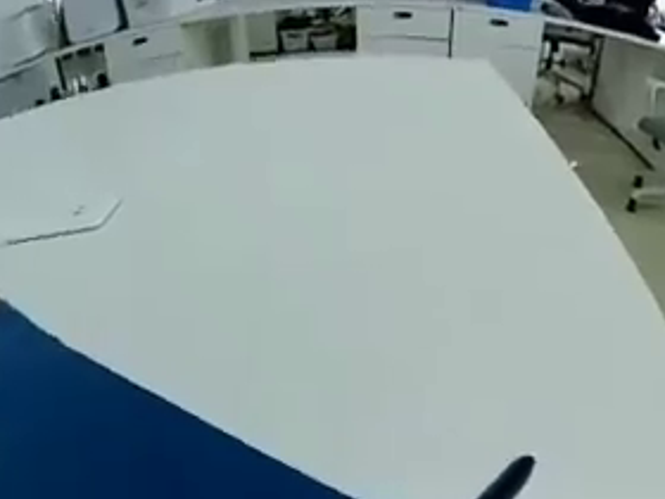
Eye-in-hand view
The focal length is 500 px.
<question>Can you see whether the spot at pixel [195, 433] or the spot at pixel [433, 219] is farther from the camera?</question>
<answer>spot at pixel [433, 219]</answer>
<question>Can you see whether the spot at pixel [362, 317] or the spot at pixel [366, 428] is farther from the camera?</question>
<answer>spot at pixel [362, 317]</answer>
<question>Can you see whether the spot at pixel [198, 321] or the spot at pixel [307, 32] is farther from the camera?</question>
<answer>spot at pixel [307, 32]</answer>
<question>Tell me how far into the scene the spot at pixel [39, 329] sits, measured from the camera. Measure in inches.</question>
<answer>12.4</answer>
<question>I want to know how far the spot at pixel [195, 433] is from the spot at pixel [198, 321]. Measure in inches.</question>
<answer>3.7</answer>
